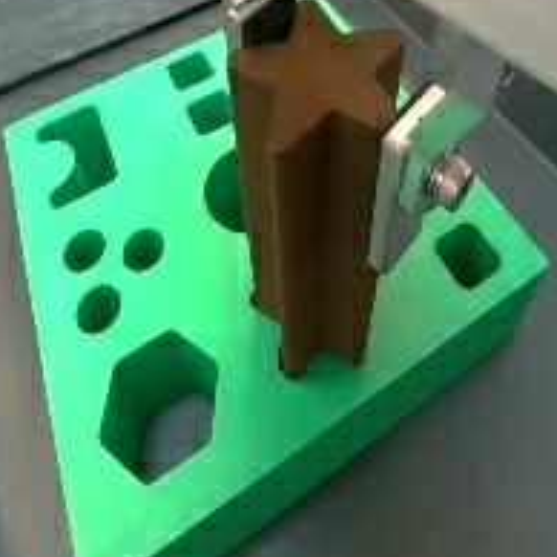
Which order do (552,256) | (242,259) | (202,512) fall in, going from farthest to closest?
(552,256)
(242,259)
(202,512)

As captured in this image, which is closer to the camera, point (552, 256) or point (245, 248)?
point (245, 248)

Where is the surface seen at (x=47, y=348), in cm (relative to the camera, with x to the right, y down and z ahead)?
(-10.6, 2.4, 21.0)

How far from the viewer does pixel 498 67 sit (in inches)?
3.32

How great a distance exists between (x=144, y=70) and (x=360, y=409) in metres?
0.225

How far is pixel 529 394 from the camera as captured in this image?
23.3 centimetres

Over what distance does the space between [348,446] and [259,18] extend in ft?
0.476

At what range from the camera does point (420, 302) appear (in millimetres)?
207

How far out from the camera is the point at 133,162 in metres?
0.264

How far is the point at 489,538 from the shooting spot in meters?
0.203

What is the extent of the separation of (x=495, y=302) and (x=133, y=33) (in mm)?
354

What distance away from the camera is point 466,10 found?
0.073m

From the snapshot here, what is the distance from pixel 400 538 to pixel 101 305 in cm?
16.9

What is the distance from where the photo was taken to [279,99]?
0.392 feet

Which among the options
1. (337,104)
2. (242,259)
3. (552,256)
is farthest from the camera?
(552,256)

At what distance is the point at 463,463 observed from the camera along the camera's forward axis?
8.65 inches

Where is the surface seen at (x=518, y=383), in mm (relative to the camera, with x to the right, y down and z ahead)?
(130, 43, 236)

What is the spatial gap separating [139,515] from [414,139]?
14.4 cm

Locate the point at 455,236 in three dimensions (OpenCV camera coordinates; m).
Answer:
(0.093, -0.016, 0.230)

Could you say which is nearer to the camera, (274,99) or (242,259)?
(274,99)

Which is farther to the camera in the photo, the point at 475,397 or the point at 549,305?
the point at 549,305

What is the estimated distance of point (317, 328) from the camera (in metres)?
0.184

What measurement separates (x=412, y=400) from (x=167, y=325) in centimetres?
12.1
